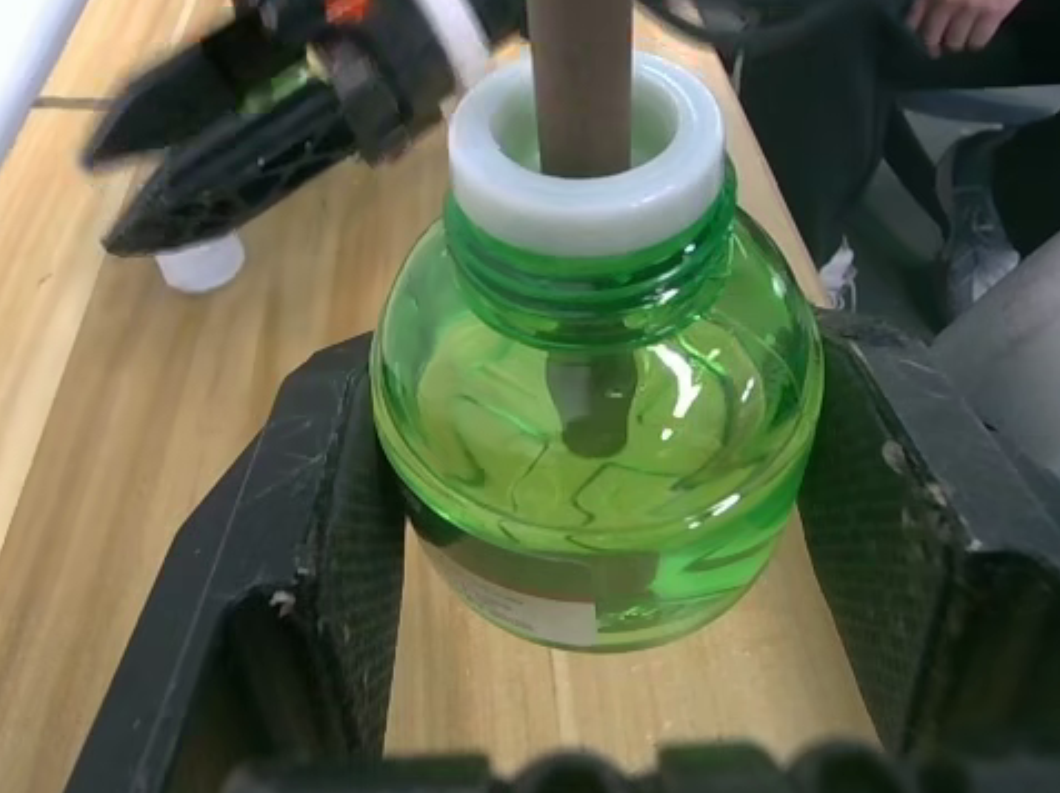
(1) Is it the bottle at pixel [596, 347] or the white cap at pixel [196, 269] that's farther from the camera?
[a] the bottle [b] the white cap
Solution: b
